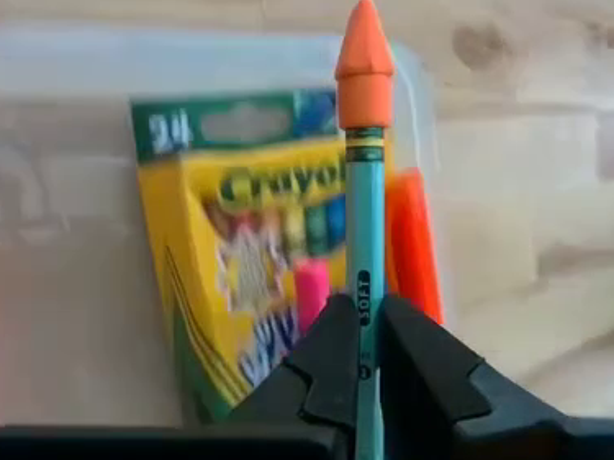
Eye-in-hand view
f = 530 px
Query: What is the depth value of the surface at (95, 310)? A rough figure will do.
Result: 15 cm
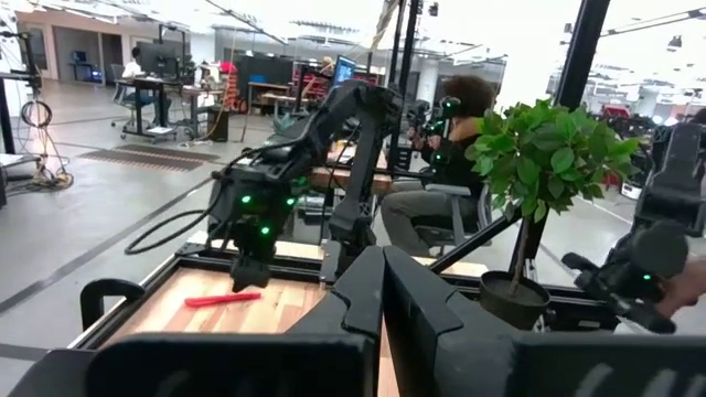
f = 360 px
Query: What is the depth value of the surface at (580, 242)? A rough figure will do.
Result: 365 cm
